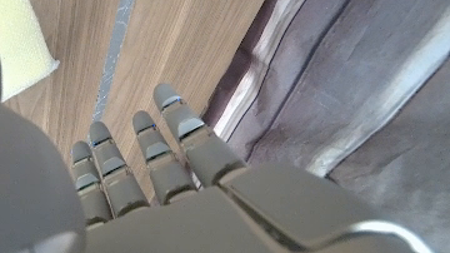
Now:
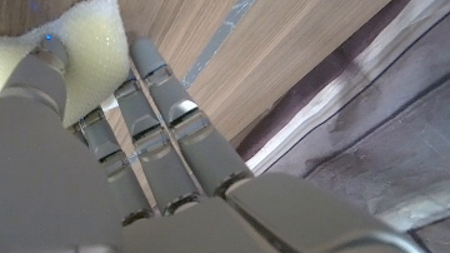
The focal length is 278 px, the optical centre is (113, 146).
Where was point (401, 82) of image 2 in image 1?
[288, 61]
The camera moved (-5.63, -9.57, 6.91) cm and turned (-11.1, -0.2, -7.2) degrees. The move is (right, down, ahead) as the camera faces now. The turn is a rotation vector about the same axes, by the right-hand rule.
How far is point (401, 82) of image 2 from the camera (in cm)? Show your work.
In image 1: (288, 61)
Lens distortion: small, but non-square pixels can throw off triangulation
Depth by eye: about 33.7 cm
